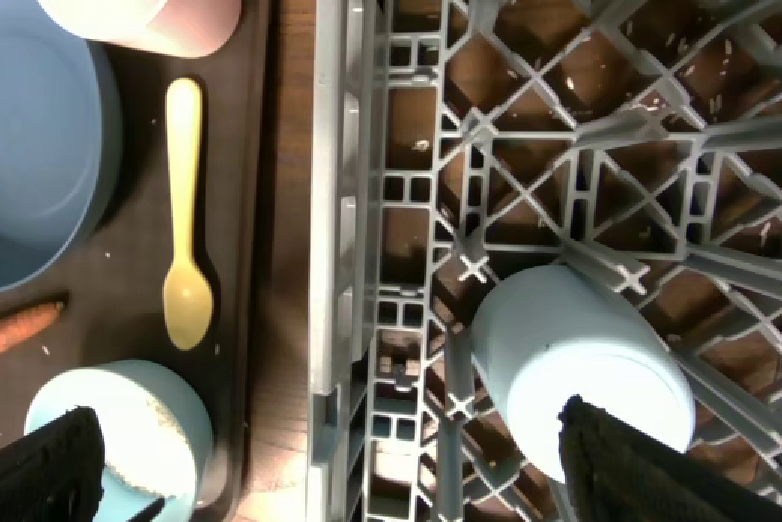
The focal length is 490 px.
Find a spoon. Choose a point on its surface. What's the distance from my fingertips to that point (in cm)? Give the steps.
Where the fingertips would meet: at (320, 447), depth ≈ 9.5 cm
Spoon: at (187, 294), depth ≈ 30.0 cm
Forward = object depth - fingertip depth = 30.0 - 9.5 = 20.5 cm
Right of the fingertips ≈ -8.2 cm
Down from the fingertips ≈ -1.9 cm
Distance = √(forward² + right² + down²) = √(20.5² + (-8.2)² + (-1.9)²) = 22.2 cm
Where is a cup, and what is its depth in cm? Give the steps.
Position in the image: (564, 343)
Opposite edges: (501, 414), (654, 334)
Apparent size = √((654 - 501)² + (414 - 334)²) = 173 px
True size ≈ 5.9 cm
Distance = focal length × true size / apparent size = 490 × 5.9 / 173 = 16.7 cm
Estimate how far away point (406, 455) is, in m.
0.291
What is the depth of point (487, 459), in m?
0.281
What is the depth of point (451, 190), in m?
0.256
